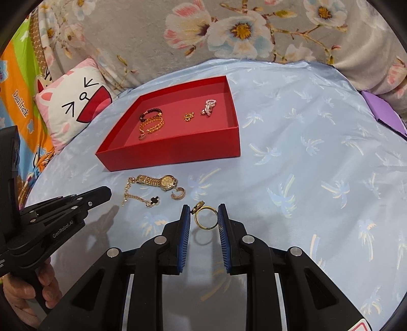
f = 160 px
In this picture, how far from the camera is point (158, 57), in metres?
0.471 metres

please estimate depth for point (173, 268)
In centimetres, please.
6.5 centimetres

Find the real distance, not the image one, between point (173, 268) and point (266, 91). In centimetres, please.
38.7 centimetres

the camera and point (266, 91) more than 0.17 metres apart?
Yes

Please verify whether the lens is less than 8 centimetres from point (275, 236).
No

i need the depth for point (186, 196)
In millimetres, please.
195 millimetres

